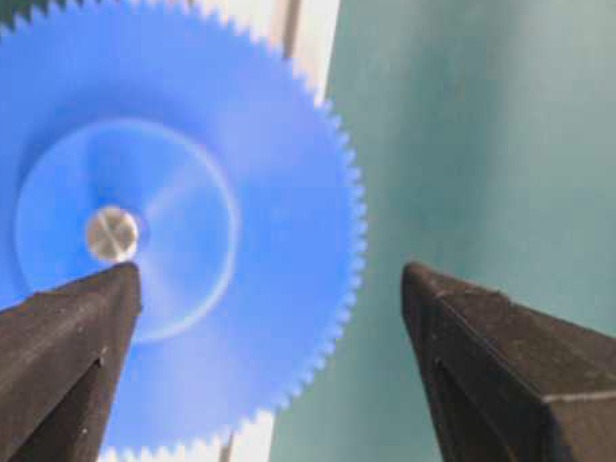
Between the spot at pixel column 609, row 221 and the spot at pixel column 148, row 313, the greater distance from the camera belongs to the spot at pixel column 609, row 221.
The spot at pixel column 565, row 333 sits 0.12 m from the camera.
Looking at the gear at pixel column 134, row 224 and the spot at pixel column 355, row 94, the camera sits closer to the gear at pixel column 134, row 224.
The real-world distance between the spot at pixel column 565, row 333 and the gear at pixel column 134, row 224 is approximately 0.11 m.
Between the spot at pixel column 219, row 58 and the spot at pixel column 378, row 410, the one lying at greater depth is the spot at pixel column 378, row 410.
